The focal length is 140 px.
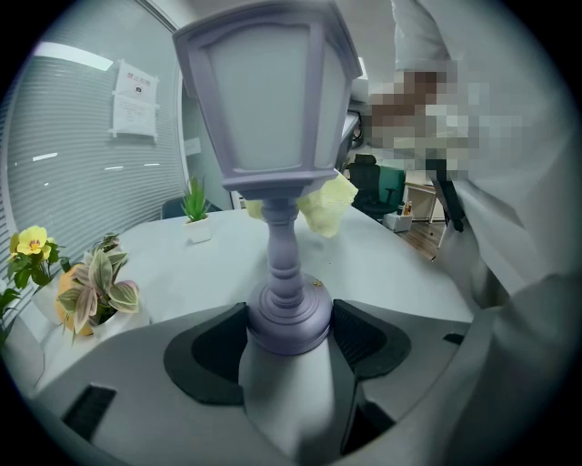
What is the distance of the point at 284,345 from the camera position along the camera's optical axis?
7.8cm

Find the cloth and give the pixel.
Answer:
[326,203]

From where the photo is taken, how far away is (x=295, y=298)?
0.091m

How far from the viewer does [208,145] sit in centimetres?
153.9

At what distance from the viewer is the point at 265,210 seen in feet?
0.204

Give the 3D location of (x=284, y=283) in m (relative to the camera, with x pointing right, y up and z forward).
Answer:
(-0.005, -0.036, 0.096)

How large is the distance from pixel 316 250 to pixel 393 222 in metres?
2.201

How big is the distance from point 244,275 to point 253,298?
6.4cm

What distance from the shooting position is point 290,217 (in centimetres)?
6.5

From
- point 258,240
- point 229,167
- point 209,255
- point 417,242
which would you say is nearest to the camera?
point 229,167

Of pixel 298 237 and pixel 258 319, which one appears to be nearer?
pixel 258 319

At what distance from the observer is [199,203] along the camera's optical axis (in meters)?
0.240

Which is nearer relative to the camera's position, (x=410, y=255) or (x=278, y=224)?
(x=278, y=224)

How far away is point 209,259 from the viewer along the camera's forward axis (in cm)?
20.1

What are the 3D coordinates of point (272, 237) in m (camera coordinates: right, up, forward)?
(-0.009, -0.002, 0.070)

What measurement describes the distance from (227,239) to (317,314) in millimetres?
227

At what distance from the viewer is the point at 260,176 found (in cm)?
4.2

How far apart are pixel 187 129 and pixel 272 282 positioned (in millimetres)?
2377
